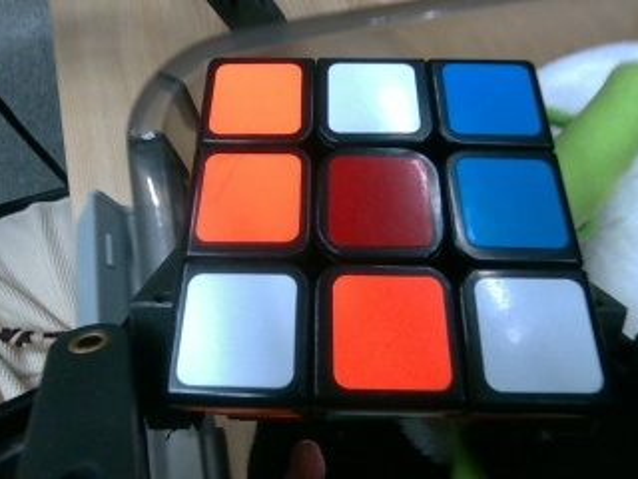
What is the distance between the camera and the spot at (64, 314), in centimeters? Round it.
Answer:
29
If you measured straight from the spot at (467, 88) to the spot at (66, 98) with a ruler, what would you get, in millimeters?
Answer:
284
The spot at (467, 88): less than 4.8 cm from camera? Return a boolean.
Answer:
False
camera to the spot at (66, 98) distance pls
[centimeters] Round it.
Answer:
28
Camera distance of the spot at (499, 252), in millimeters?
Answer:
71
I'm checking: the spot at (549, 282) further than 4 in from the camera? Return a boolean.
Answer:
False
